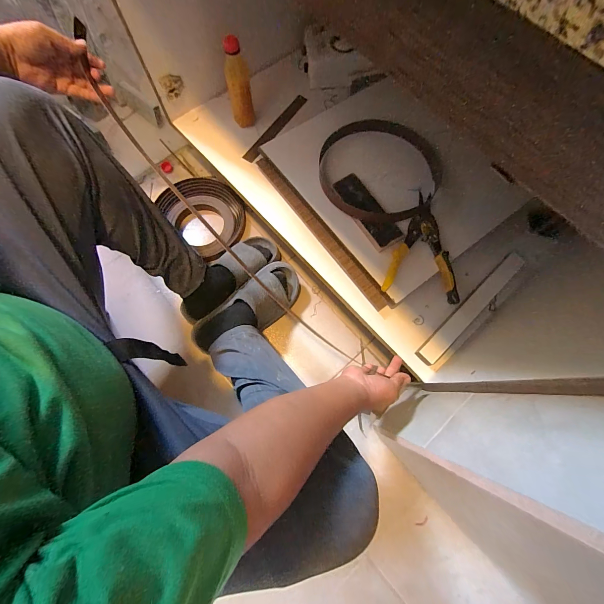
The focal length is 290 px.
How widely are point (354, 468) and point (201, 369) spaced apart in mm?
446

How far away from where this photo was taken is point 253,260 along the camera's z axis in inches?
27.01

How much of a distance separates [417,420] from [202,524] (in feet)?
1.295

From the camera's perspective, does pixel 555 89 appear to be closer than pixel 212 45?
Yes

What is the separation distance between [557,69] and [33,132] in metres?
0.851

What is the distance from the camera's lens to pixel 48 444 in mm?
218

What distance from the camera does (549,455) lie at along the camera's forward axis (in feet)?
0.765

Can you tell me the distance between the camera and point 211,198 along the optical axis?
78.2 centimetres

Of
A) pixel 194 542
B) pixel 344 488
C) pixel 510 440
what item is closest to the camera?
pixel 194 542

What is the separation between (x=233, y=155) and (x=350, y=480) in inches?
27.62

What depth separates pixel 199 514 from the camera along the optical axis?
0.190m

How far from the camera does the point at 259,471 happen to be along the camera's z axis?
0.260m

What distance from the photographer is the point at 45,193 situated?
362mm

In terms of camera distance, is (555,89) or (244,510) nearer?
(244,510)

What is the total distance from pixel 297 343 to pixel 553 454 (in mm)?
522

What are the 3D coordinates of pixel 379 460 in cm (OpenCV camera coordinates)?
(17.1, 35.0, 62.8)

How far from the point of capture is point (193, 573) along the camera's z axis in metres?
0.170

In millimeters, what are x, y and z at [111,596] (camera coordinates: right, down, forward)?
(-92, 142, 138)

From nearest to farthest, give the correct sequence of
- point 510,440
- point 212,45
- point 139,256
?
point 510,440 → point 139,256 → point 212,45

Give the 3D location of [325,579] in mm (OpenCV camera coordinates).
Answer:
(46, 555, 570)

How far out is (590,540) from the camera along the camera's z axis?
0.170m

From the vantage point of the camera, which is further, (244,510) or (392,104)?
(392,104)

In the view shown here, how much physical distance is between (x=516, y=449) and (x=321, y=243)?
463 mm
